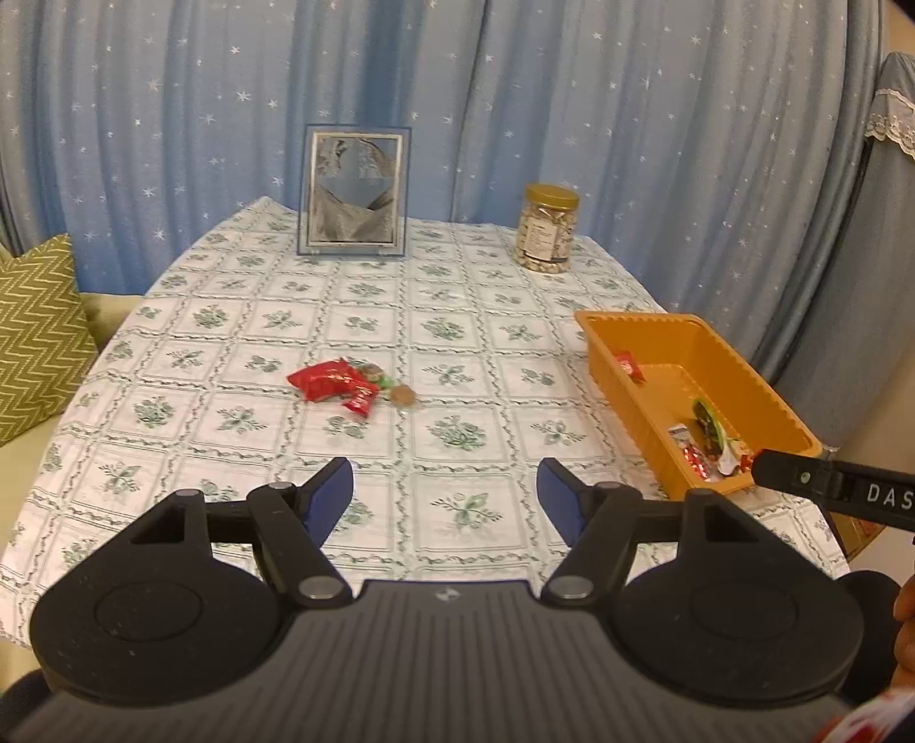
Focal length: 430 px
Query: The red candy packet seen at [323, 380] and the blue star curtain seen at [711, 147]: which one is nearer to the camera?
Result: the red candy packet
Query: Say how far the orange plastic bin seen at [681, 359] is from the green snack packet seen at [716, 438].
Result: 6.8 in
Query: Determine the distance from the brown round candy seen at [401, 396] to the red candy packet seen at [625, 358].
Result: 10.6 in
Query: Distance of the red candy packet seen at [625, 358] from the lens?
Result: 18.9 in
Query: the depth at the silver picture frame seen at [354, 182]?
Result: 24.8 in
